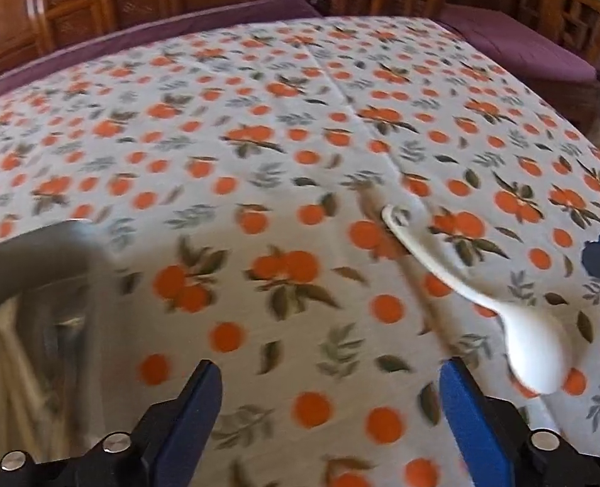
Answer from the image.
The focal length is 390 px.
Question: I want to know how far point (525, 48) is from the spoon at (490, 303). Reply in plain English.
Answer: That's roughly 99.0 cm.

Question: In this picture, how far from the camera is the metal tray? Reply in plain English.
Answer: I'd estimate 22.3 cm.

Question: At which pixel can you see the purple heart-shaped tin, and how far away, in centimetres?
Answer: The camera can't see the purple heart-shaped tin from here.

